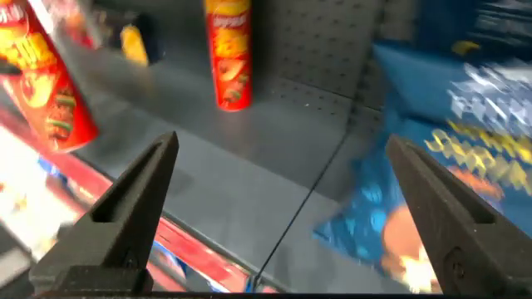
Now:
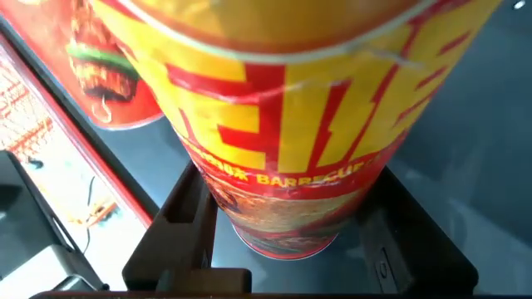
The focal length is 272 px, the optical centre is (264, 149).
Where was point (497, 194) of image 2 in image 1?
[260, 147]
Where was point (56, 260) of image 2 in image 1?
[19, 256]
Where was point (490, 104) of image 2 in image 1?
[263, 116]
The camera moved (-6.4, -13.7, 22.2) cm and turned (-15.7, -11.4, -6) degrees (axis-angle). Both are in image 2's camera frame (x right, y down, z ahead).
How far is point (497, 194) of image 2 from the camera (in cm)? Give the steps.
Match in image 1: (260, 147)
Lens distortion: small
With the camera's turn undone = (260, 147) rotated by (15.7, 11.4, 6) degrees = (320, 72)
Disparity in x = 320 - 497 = -177 px
Pixels from centre = 320 - 264 = 56 px
Depth = (focal length * move right - pixels from centre * move ahead) / disparity = (272 * (-6.4) - 56 * 22.2) / (-177) = (-1740.8 - 1243.2) / (-177) = -2984 / (-177) = 16.9 cm
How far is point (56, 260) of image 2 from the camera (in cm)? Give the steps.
Match in image 1: (19, 256)
Lens distortion: small
With the camera's turn undone = (19, 256) rotated by (15.7, 11.4, 6) degrees = (108, 149)
Disparity in y = 149 - 260 = -111 px
Pixels from centre = 149 - 149 = 0 px
Depth = (focal length * move down - pixels from centre * move ahead) / disparity = (272 * (-13.7) - 0 * 22.2) / (-111) = (-3726.4 - 0) / (-111) = -3726.4 / (-111) = 33.6 cm
